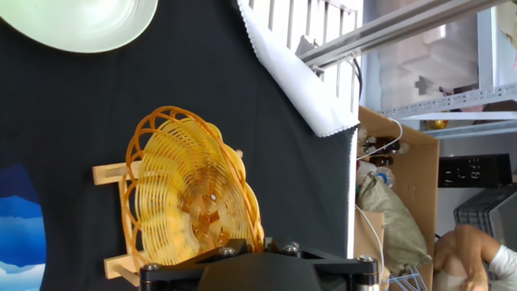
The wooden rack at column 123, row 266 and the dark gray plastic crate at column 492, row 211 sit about 259cm from each other.
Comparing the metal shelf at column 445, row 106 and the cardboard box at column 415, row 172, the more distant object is the cardboard box.
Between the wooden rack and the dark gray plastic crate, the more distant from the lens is the dark gray plastic crate.
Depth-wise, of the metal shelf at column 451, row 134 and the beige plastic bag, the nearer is the beige plastic bag.
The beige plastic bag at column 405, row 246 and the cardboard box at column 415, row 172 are 44cm apart.
